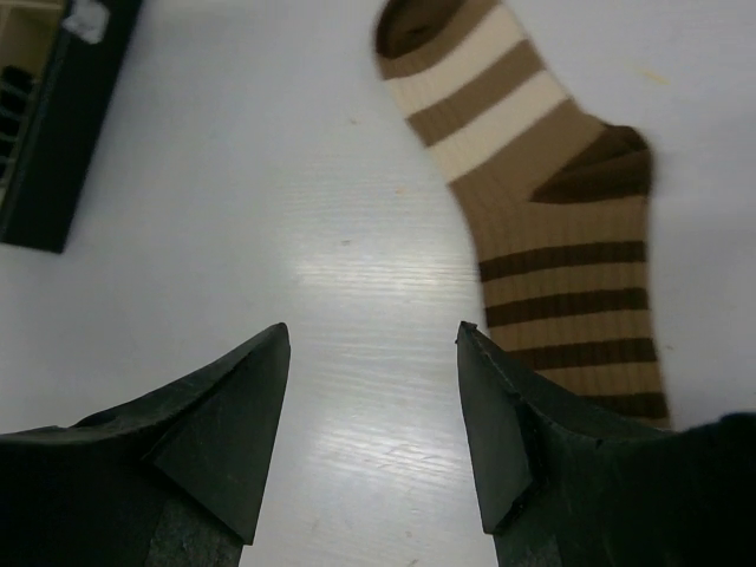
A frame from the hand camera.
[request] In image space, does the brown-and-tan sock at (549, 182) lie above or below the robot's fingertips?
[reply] The brown-and-tan sock at (549, 182) appears above the robot's fingertips in the picture.
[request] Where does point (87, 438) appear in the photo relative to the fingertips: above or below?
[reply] Point (87, 438) appears below the fingertips in the photo.
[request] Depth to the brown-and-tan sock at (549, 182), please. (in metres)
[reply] Looks like 0.235 m.
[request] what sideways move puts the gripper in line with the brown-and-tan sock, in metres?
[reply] Best guess: 0.087 m right.
